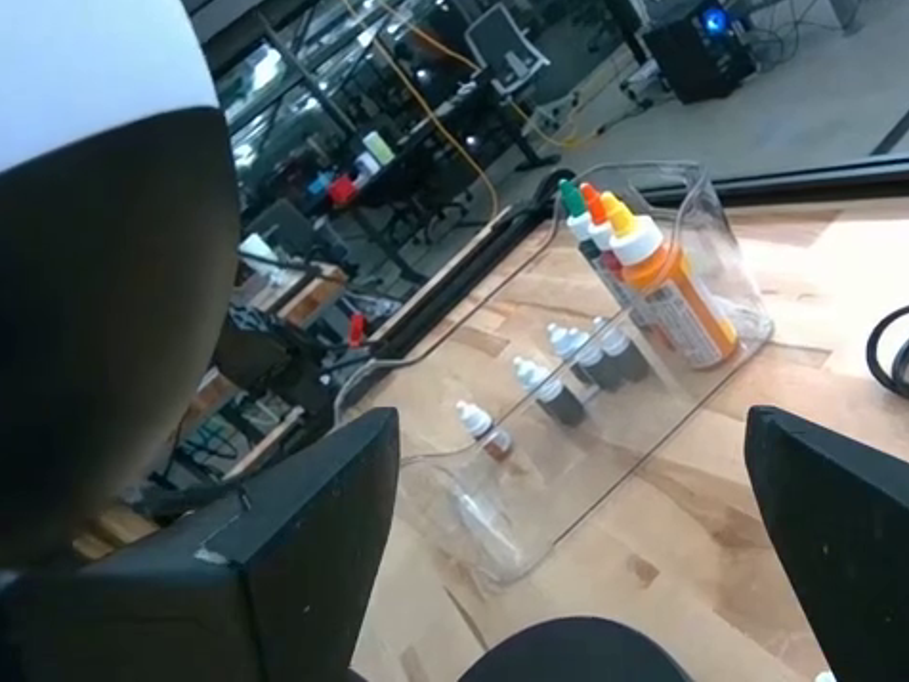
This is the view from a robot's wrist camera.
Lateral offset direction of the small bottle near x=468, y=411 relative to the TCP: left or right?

left

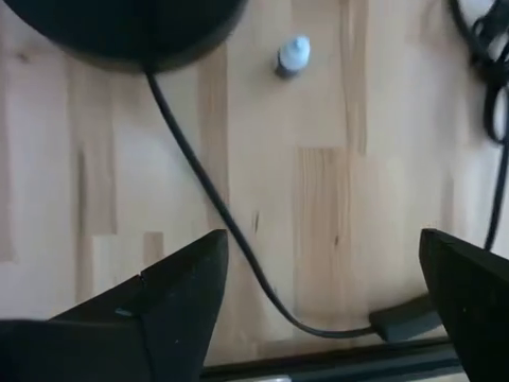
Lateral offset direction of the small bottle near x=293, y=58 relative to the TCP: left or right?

left

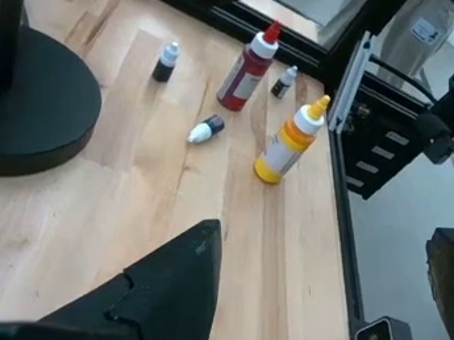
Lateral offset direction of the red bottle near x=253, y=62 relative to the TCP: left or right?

left

